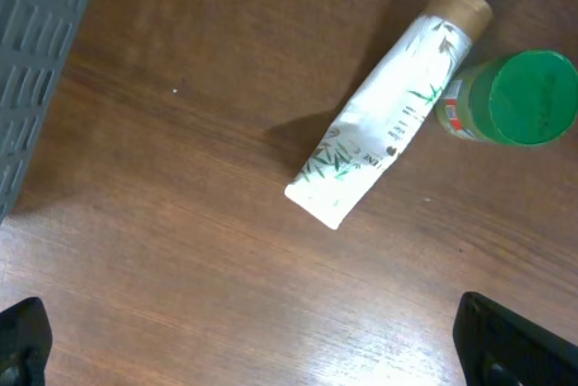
Input: How far must I translate sideways so my jaws align with the tube @ (378,120) (cm)?
Output: right: 10.1cm
Input: Looking down the gripper's axis, how far ahead of the tips is the tube @ (378,120) (cm)?
Output: 24.8cm
